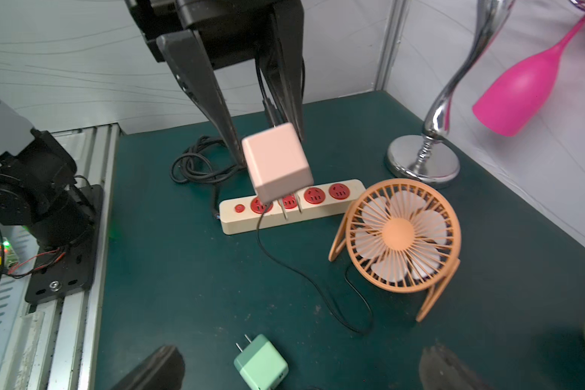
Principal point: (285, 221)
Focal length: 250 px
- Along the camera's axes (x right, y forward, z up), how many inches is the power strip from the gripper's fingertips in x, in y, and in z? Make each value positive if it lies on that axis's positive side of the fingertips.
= [1.7, 13.4, 3.1]
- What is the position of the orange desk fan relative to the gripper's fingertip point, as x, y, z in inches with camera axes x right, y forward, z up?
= [5.0, 9.1, 1.3]
